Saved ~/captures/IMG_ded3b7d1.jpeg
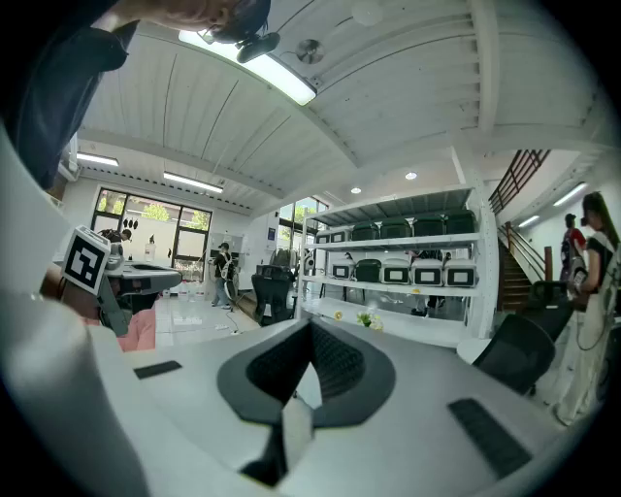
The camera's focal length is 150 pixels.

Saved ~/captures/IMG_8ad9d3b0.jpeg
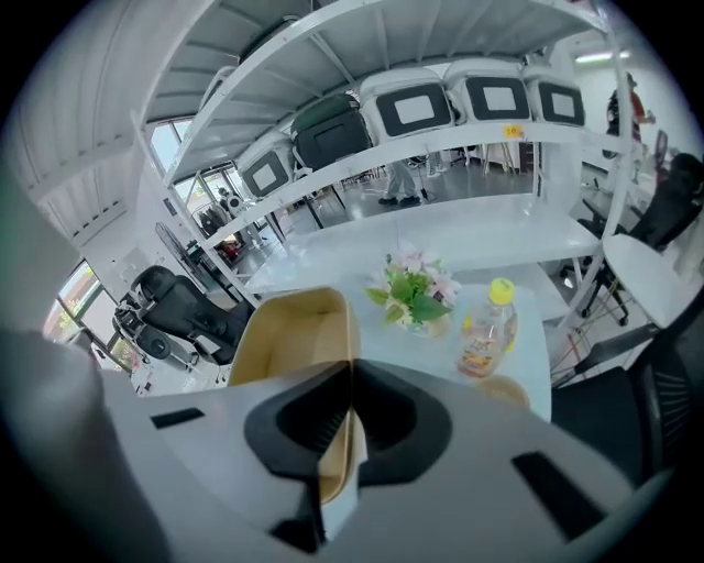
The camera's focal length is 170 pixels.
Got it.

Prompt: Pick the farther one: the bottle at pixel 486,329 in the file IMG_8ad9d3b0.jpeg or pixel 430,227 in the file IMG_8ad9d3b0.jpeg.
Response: It's pixel 430,227 in the file IMG_8ad9d3b0.jpeg.

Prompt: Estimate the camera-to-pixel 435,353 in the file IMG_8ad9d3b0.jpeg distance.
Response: Around 31 centimeters.

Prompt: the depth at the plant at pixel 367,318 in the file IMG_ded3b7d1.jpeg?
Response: 99 centimeters from the camera.

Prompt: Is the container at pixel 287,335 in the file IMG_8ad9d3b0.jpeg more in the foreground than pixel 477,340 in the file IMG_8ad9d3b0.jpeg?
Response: yes

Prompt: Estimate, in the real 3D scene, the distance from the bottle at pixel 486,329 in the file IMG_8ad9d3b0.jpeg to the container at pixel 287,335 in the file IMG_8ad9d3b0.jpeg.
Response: Roughly 24 centimeters in a straight line.

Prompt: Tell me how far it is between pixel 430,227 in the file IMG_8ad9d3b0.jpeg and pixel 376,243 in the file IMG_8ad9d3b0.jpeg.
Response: I get 27 centimeters.

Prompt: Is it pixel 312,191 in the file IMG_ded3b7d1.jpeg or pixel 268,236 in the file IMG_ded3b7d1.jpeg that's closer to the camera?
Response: Pretty sure it's pixel 312,191 in the file IMG_ded3b7d1.jpeg.

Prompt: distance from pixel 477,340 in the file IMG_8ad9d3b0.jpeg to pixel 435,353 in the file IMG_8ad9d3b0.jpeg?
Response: Close to 15 centimeters.

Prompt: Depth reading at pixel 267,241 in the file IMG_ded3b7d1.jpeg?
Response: I'd estimate 500 centimeters.

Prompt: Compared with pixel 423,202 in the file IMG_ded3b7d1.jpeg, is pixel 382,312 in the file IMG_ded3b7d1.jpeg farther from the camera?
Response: yes

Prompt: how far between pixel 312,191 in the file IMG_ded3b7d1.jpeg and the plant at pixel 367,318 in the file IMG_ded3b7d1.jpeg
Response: 252 centimeters

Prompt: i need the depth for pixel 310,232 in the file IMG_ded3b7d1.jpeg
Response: Estimated at 691 centimeters.

